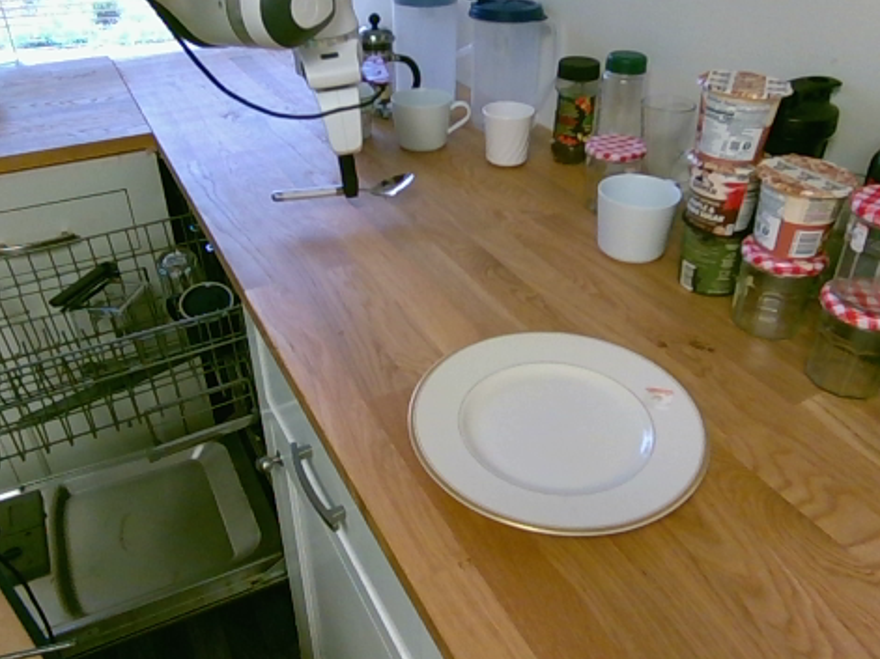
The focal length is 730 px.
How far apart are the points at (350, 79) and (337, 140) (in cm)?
7.2
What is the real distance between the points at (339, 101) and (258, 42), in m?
0.110
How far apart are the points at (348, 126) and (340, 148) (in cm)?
2.9
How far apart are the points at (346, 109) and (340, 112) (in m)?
0.008
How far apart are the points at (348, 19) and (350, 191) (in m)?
0.230
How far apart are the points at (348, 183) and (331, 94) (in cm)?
16.6
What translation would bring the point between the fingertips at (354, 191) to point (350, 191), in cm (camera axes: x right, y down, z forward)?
-0.4, 0.2, -1.2
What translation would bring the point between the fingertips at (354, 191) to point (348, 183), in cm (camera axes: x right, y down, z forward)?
-0.5, -0.7, -2.1
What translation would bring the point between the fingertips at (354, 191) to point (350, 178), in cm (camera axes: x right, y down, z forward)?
-0.2, -1.4, -2.6
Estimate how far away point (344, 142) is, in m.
0.868
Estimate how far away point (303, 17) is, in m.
0.777
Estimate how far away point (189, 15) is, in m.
0.797
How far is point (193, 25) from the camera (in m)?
0.805
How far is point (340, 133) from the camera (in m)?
0.862
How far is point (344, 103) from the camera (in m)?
0.849
